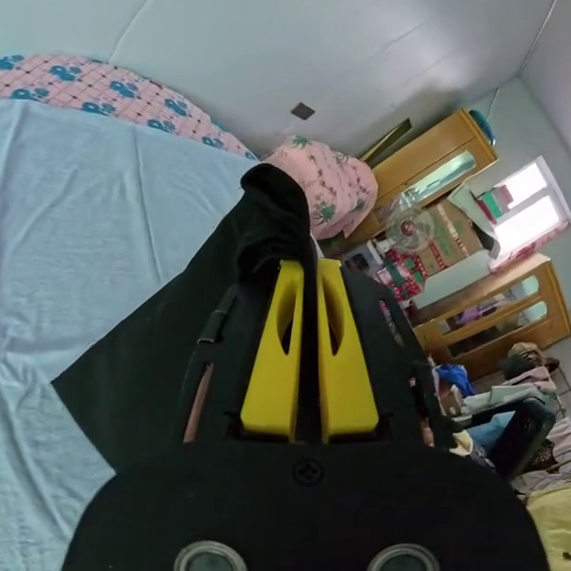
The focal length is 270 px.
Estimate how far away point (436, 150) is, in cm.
252.0
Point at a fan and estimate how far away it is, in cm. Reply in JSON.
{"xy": [408, 227], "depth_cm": 238.5}
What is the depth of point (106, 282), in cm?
40.8
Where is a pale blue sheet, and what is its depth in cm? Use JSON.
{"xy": [93, 237], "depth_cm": 41.8}
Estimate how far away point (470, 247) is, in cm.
249.2
